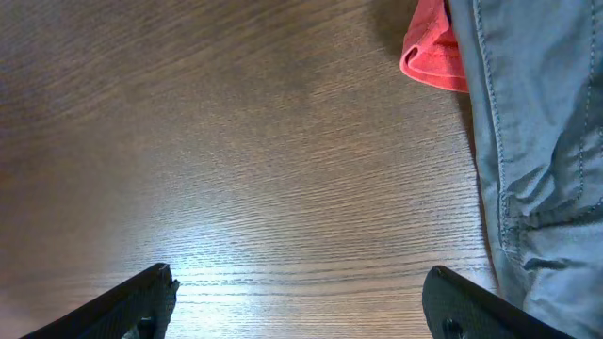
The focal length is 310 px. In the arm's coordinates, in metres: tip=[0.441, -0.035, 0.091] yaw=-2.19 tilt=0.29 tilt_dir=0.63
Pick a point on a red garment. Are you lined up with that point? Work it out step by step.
Red garment: at (430, 62)
Going straight down, the gripper lands at: (344, 174)
Offset right in the image ≈ 0.039 m
Offset up in the image ≈ 0.064 m
Image right, in the arm's axes = (cos(yaw), sin(yaw)) = (cos(-2.19), sin(-2.19)) = (-0.580, -0.814)
Image up, in the arm's axes = (-sin(yaw), cos(yaw)) = (0.814, -0.580)
Move = offset right × image right + offset up × image up = 0.039 × (-0.580, -0.814) + 0.064 × (0.814, -0.580) = (0.029, -0.069) m
Goal = tip + move = (0.441, -0.035) + (0.029, -0.069) = (0.470, -0.104) m
Length of the move = √(0.029² + (-0.069)²) = 0.075 m
Lined up (within 0.02 m)? 0.075 ≥ 0.02, so no
